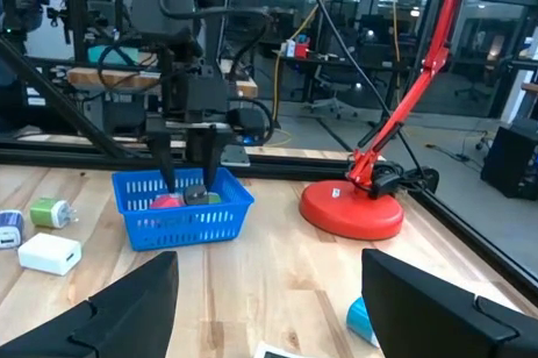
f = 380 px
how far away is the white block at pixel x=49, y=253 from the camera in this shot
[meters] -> 0.375 m
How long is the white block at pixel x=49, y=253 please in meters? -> 0.058 m
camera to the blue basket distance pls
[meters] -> 0.417 m
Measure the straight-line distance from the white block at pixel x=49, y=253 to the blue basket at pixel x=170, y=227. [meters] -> 0.123 m
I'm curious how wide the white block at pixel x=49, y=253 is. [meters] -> 0.036 m
